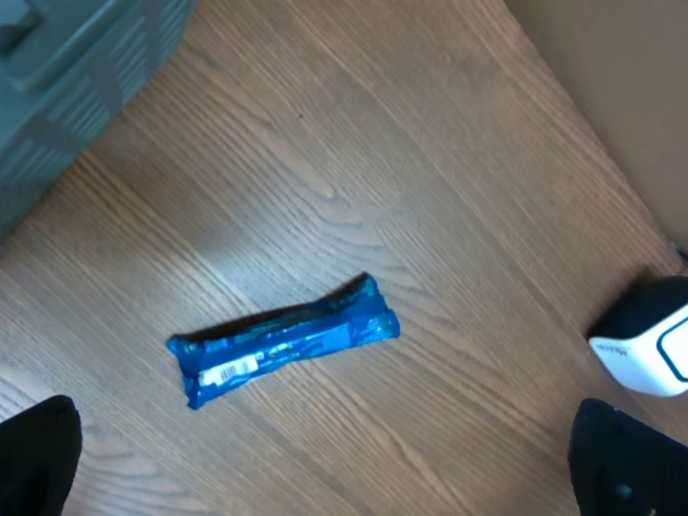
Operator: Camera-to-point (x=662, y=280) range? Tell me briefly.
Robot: About 53.2 cm from the camera.
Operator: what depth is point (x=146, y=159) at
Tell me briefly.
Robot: Somewhere near 36.8 cm.
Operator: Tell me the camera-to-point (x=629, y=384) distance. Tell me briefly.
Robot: It's roughly 52.8 cm from the lens.
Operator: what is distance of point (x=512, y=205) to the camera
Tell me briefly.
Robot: Around 48.5 cm.
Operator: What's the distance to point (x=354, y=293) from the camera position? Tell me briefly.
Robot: Somewhere near 42.5 cm.
